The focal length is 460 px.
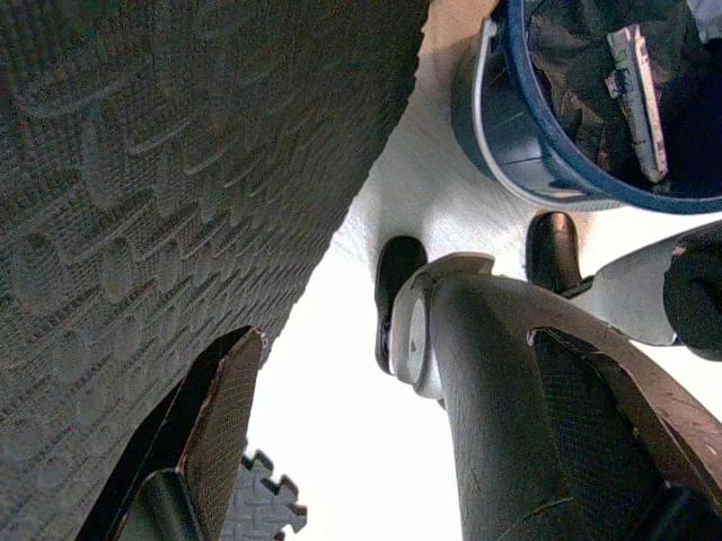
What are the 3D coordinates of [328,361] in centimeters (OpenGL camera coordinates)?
(-5.2, -13.2, -66.1)

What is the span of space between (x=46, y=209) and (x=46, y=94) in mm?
27

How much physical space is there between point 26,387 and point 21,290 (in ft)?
0.113

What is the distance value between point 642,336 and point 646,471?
1.344 ft

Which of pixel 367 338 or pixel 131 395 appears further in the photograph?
pixel 367 338

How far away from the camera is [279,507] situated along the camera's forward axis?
688 mm

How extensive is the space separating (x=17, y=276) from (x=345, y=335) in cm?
55.7

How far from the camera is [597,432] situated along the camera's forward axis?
3.32 inches

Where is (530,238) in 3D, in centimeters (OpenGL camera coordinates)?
(23.0, 4.3, -63.8)

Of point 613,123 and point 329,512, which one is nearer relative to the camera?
point 613,123

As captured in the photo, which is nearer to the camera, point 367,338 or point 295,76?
point 295,76

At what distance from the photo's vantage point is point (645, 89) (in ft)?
1.484

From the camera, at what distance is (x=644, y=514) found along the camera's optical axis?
0.070 metres

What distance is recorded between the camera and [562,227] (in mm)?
630

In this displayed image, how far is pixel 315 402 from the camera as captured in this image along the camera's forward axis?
26.45 inches

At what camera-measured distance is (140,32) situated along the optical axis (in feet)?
0.339

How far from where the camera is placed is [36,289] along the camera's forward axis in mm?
113

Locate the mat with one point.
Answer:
(147, 202)
